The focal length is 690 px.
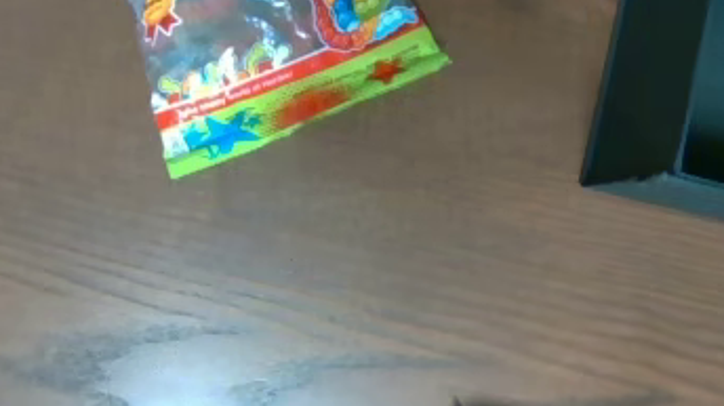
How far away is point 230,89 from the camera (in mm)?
310

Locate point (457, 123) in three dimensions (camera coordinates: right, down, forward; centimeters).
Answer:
(4.7, -4.0, 34.8)

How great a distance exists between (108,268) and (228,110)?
9.8cm

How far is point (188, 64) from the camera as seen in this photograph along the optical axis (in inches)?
12.11

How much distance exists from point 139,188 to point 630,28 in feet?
0.824

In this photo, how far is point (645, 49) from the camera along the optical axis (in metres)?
0.320

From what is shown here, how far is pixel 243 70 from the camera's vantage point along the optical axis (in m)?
0.309

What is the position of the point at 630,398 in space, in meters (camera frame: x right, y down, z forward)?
(0.135, 0.099, 0.352)

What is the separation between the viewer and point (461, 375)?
0.344 meters

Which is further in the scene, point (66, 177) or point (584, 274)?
point (584, 274)

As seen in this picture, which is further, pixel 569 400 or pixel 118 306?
pixel 569 400

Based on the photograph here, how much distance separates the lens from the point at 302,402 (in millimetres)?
335

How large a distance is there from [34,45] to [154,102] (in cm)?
7.2

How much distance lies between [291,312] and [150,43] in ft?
0.475

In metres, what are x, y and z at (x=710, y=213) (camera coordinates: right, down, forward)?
(0.171, 0.005, 0.346)

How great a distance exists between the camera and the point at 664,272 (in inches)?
14.03

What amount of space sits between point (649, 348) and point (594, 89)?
0.134 metres

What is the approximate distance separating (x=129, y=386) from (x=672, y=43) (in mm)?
292

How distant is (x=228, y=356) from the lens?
0.332 m

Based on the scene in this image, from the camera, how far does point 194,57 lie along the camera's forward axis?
0.307 metres
